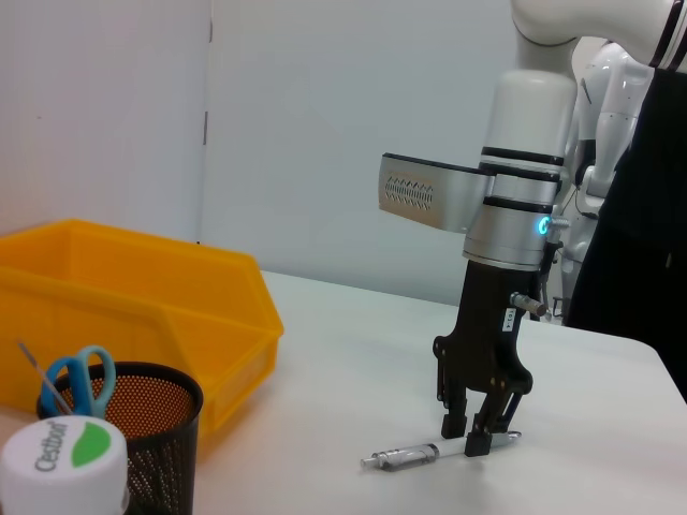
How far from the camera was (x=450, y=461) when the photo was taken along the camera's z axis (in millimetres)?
503

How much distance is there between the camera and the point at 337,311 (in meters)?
0.781

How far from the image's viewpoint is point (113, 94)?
0.660 meters

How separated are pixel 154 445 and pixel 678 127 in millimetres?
962

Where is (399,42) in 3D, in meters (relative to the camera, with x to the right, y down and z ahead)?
(0.078, -0.267, 0.803)

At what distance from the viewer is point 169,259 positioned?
569 millimetres

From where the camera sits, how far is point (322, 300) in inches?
31.81

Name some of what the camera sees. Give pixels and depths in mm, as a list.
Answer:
- small white label [509,318]: 447 mm

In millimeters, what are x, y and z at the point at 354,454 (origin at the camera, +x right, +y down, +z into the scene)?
(14, 148, 500)

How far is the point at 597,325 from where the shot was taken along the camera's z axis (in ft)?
3.795

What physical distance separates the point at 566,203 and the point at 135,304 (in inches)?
66.78

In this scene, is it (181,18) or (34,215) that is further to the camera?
(181,18)

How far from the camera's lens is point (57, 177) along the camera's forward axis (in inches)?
23.54

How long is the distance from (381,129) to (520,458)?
0.463m

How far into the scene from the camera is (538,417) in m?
0.585

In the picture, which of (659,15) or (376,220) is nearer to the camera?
(659,15)

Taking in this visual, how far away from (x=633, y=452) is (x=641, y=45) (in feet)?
1.085

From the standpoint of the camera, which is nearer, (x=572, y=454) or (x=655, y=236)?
(x=572, y=454)
